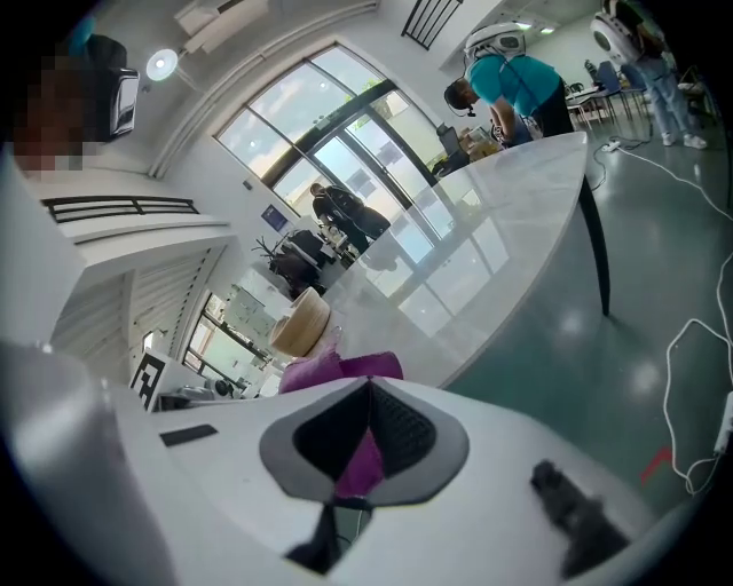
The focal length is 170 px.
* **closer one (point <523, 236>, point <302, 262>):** point <523, 236>
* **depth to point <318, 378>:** 13.1 cm
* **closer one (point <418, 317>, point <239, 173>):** point <418, 317>
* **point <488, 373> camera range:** 11.7 cm
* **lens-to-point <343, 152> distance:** 283.3 cm
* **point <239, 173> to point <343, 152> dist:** 201.3 cm
